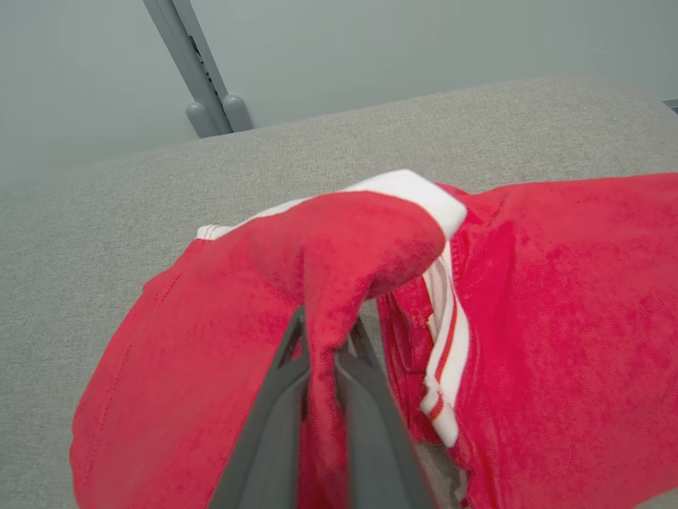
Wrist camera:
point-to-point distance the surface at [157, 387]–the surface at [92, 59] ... 690 mm
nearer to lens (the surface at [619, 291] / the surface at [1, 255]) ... The surface at [619, 291]
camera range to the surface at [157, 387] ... 134 mm
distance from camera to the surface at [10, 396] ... 210 mm
